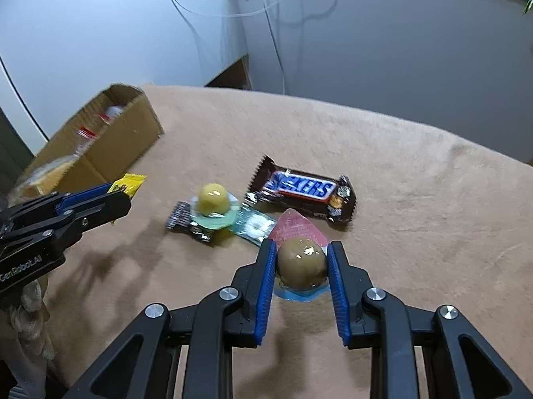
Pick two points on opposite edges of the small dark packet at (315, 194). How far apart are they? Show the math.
Real span ≈ 8.3 cm
Edge pixels: (252, 178), (355, 205)
Apparent span = sqrt((355 - 252)^2 + (205 - 178)^2) = 106 px
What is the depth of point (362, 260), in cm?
16.1
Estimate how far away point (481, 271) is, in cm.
13.8
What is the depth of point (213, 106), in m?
0.29
